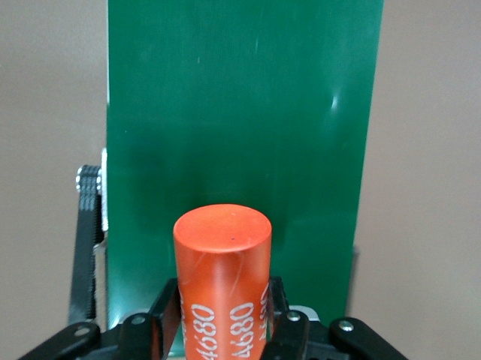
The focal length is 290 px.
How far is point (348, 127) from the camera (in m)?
0.171
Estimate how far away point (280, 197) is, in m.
0.173
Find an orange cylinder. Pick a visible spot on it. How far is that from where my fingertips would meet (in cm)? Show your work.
Where the fingertips would meet: at (224, 293), depth ≈ 16.4 cm
Orange cylinder: at (222, 239), depth ≈ 12.7 cm
Forward = object depth − fingertip depth = 12.7 − 16.4 = -3.7 cm
Right of the fingertips ≈ 0.2 cm
Down from the fingertips ≈ -3.8 cm
Total distance = √(forward² + right² + down²) = √((-3.7)² + 0.2² + (-3.8)²) = 5.3 cm
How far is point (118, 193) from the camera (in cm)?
16.1
